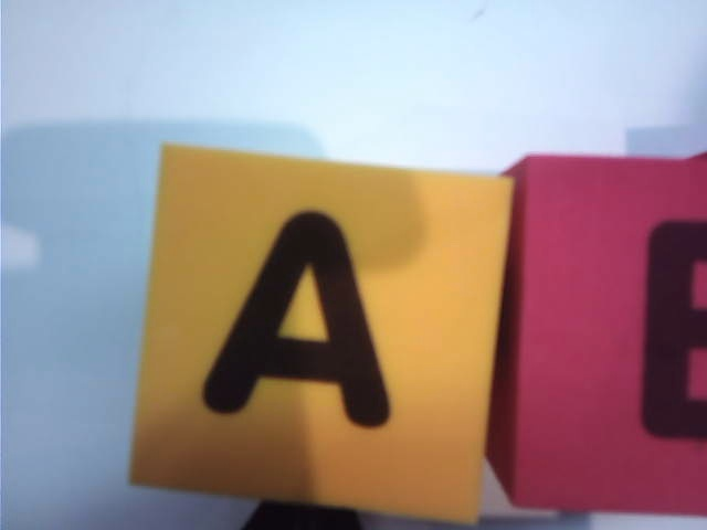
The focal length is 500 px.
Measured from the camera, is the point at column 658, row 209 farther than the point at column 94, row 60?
No

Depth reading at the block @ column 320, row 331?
7.0 cm

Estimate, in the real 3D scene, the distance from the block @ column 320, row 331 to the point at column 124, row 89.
9.0 cm

